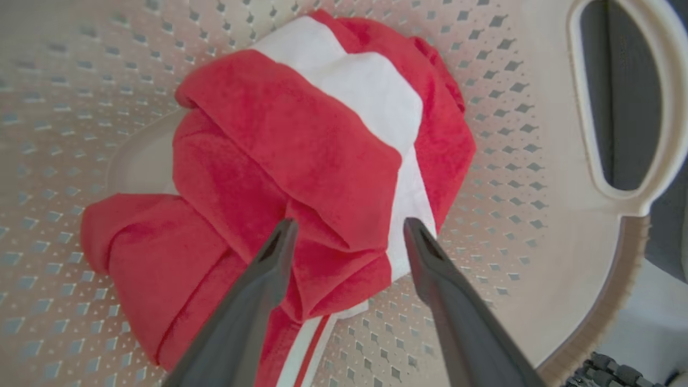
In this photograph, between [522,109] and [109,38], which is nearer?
[109,38]

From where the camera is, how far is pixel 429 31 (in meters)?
0.155

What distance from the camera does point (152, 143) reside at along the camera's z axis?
0.584 ft

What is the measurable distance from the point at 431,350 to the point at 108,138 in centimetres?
23.3

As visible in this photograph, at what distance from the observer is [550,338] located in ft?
0.409

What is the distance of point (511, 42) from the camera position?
12.9 centimetres

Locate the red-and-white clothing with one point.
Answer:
[301,140]

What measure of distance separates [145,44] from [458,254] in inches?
8.75

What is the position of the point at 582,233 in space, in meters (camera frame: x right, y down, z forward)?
(0.127, 0.016, 0.135)

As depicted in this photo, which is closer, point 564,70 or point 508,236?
point 564,70

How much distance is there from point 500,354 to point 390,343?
118mm

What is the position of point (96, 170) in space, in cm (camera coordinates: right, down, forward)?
(-15.6, -2.1, 15.8)

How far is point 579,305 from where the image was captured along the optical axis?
126 mm

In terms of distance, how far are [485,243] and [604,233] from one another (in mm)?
62

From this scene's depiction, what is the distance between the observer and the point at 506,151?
159mm

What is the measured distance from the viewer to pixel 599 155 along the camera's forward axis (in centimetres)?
12.4

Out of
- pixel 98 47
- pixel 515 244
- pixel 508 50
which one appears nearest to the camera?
pixel 98 47

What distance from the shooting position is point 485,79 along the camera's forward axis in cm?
14.9
